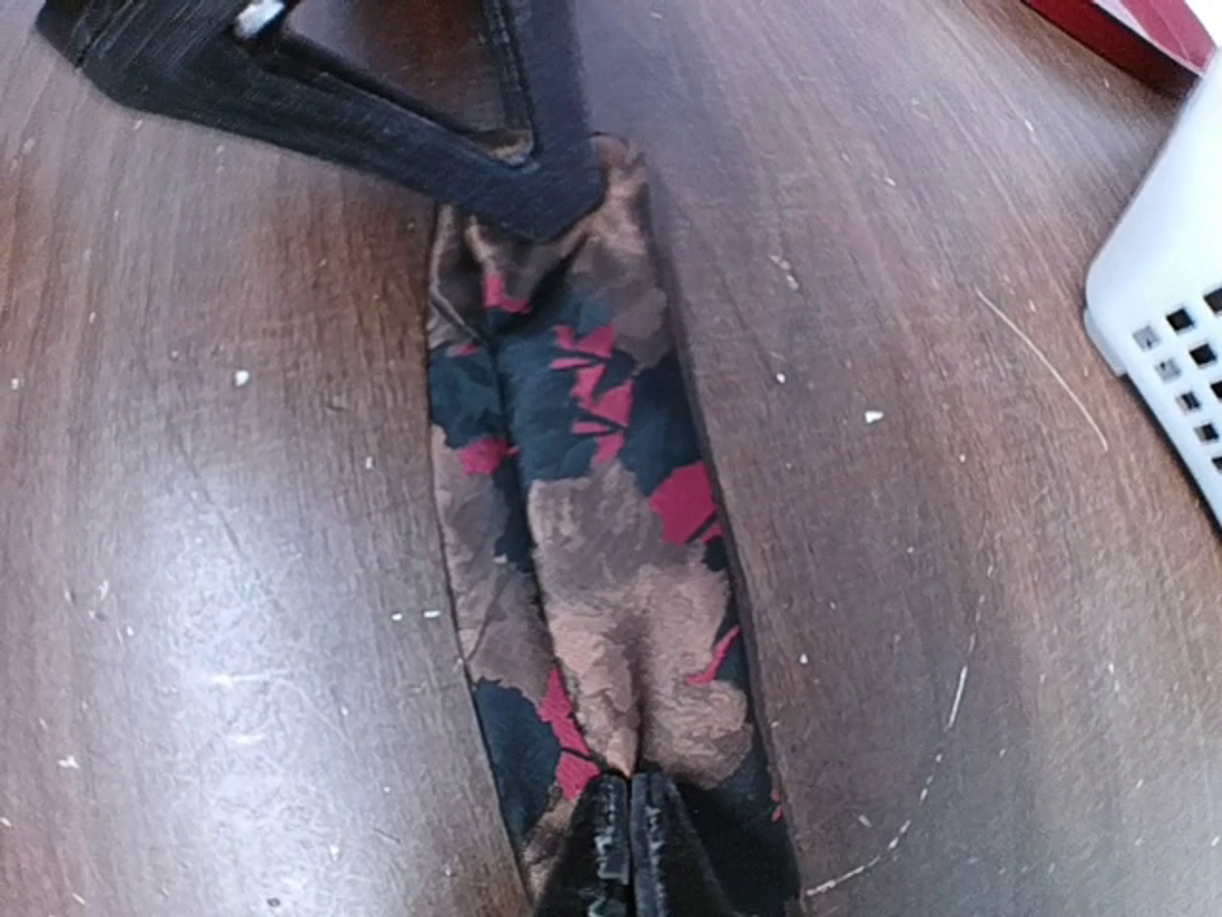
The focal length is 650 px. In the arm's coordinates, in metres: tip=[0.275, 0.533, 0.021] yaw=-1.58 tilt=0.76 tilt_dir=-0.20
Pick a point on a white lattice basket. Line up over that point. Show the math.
White lattice basket: at (1156, 276)
Going straight down, the gripper lands at: (623, 795)
Error right in the image ≈ 0.122 m
Error up in the image ≈ 0.094 m
Image right, in the arm's axes = (cos(yaw), sin(yaw)) = (cos(-1.58), sin(-1.58)) = (-0.009, -1.000)
Image up, in the arm's axes = (-sin(yaw), cos(yaw)) = (1.000, -0.009)
Move = error right · image right + error up · image up = 0.122 · (-0.009, -1.000) + 0.094 · (1.000, -0.009) = (0.093, -0.123) m
Goal = tip + move = (0.275, 0.533) + (0.093, -0.123) = (0.368, 0.410) m
Distance to move = √(0.093² + (-0.123)²) = 0.154 m
Lined up before moving (within 0.02 m)? 0.154 ≥ 0.02, so no
